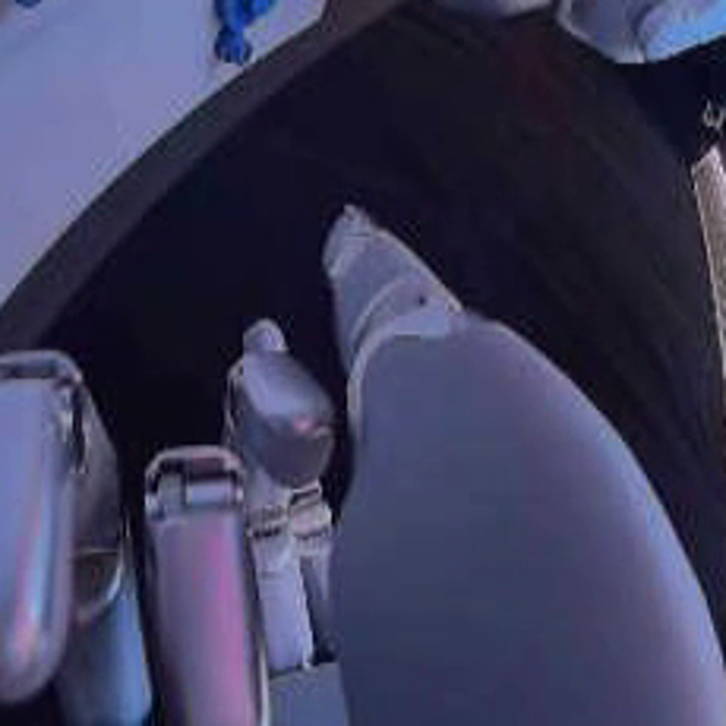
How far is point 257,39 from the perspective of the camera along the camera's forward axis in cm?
29.8

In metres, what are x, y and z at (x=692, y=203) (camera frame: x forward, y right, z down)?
(1.968, 1.883, -0.782)

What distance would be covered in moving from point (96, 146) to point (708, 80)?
3.246m

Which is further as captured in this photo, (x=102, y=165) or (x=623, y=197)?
(x=623, y=197)

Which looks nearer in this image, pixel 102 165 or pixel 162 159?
pixel 102 165

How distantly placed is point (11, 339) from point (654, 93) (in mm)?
3155

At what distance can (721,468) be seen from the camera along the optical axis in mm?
1183

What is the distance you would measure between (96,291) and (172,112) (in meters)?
0.115

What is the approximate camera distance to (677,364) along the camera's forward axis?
1.222 metres

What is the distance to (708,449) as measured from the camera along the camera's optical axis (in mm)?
1169

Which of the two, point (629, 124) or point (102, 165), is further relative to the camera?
point (629, 124)

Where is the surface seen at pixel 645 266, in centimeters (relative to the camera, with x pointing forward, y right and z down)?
(132.3, 100.7, -29.6)

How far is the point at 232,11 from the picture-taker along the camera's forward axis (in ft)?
0.743

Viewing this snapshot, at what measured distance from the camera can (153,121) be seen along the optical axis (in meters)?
0.241

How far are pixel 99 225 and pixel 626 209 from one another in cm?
167.7

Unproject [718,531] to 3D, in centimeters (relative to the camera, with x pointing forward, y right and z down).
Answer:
(106.1, 117.2, 42.4)

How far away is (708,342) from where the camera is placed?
143.3cm

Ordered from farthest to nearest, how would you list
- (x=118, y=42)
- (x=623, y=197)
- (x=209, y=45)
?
(x=623, y=197)
(x=209, y=45)
(x=118, y=42)

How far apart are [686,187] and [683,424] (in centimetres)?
157.4

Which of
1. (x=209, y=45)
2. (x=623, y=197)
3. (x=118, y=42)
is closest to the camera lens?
(x=118, y=42)

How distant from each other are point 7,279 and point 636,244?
1.670m

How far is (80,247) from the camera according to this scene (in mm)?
255

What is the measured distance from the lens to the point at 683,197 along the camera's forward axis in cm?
189.3
